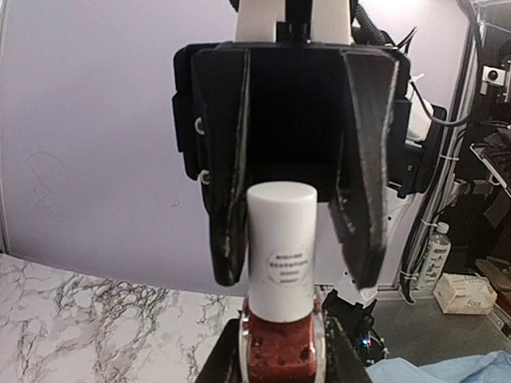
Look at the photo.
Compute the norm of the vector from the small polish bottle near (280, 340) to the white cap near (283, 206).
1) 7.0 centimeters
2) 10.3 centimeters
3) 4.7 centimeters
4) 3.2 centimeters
4
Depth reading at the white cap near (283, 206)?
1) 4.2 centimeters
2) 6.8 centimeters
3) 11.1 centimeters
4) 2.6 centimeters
2
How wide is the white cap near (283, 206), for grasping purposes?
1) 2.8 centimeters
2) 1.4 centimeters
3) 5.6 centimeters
2
